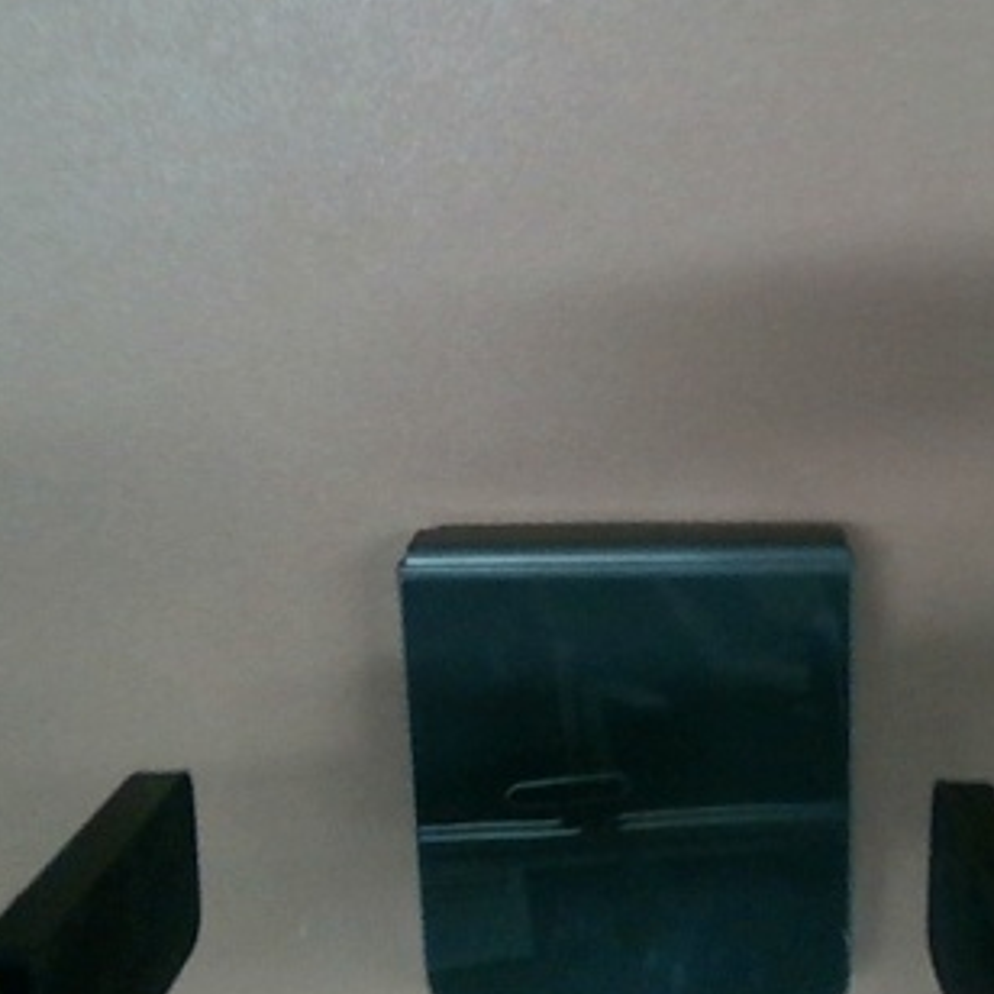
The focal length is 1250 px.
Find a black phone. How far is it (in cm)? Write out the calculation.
Position in the image: (624, 772)
Edges: (411, 774), (850, 774)
Size in pixels = 850 − 411 = 439 px
Real size ≈ 6.9 cm
Distance = focal length × real size ÷ size in pixels = 1250 × 6.9 ÷ 439 = 19.6 cm
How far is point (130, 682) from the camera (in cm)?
21.5
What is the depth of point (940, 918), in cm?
14.0
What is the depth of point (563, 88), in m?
0.20
